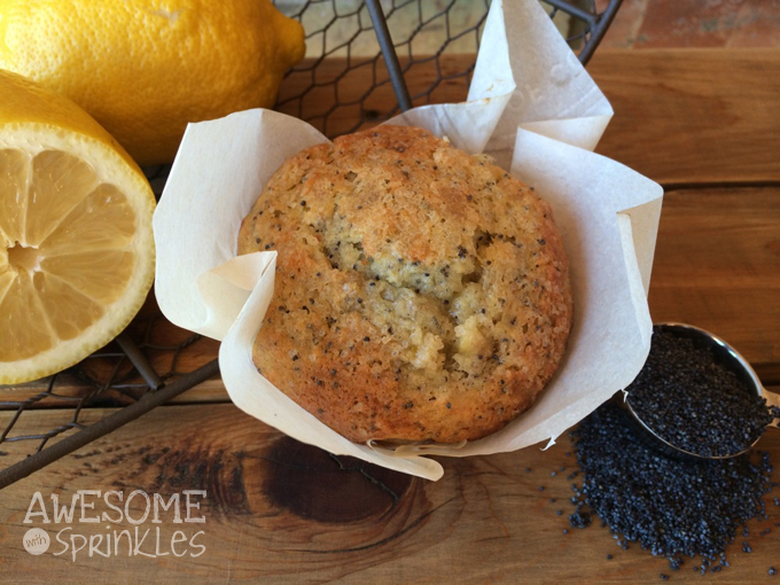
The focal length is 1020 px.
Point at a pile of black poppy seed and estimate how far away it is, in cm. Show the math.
Position in the image: (663, 492)
Edge pixels: (578, 460), (764, 517)
Size in pixels = sqrt((764 - 578)^2 + (517 - 460)^2) = 195 px
Real size ≈ 4.6 cm
Depth = focal length * real size / size in pixels = 1020 * 4.6 / 195 = 24.1 cm
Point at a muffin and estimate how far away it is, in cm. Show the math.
Position in the image: (408, 288)
Edge pixels: (275, 173), (537, 396)
Size in pixels = sqrt((537 - 275)^2 + (396 - 173)^2) = 344 px
Real size ≈ 7.6 cm
Depth = focal length * real size / size in pixels = 1020 * 7.6 / 344 = 22.5 cm
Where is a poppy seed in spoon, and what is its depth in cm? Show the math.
Position in the image: (695, 399)
Edge pixels: (645, 364), (755, 441)
Size in pixels = sqrt((755 - 645)^2 + (441 - 364)^2) = 134 px
Real size ≈ 3.2 cm
Depth = focal length * real size / size in pixels = 1020 * 3.2 / 134 = 24.4 cm
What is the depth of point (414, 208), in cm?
22.7
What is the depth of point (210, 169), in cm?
23.4
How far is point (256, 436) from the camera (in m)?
0.252
